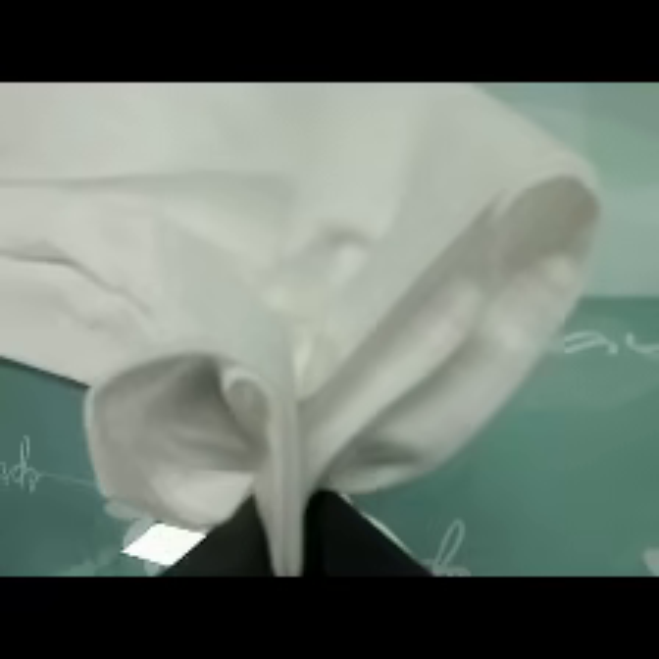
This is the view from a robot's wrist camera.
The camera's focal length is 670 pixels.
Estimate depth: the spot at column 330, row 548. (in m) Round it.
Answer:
Roughly 0.15 metres
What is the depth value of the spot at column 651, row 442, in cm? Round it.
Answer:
Roughly 24 centimetres
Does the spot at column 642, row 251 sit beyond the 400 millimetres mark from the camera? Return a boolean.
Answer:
False
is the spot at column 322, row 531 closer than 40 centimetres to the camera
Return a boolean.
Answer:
True
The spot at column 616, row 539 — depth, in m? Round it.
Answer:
Roughly 0.26 metres
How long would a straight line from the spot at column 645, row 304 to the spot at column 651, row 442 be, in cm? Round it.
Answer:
Roughly 5 centimetres
